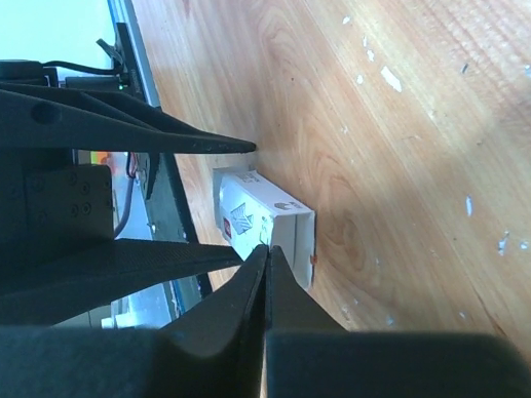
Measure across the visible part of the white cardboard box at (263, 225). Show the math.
Physical span ≈ 3.1 cm
Opposite edges: (242, 256), (286, 193)
Apparent span = √((286 - 242)² + (256 - 193)²) = 77 px
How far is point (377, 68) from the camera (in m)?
0.116
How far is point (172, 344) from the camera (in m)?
0.039
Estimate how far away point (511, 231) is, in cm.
8.5
